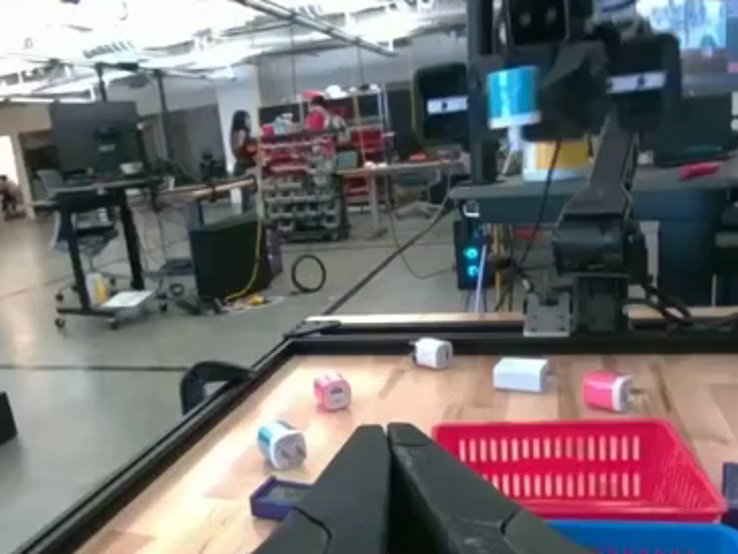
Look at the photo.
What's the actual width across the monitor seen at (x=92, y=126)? 0.49 metres
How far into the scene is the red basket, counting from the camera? 0.44 metres
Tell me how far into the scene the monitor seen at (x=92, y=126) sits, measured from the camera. 3.74 metres
